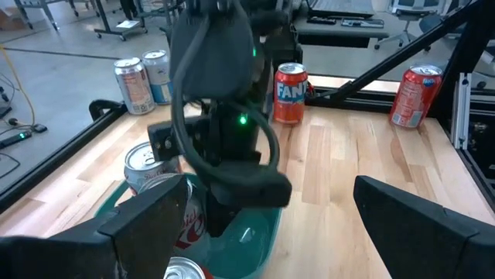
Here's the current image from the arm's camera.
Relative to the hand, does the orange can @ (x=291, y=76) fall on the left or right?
right
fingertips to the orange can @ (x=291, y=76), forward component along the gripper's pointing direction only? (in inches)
approximately 15.6 inches
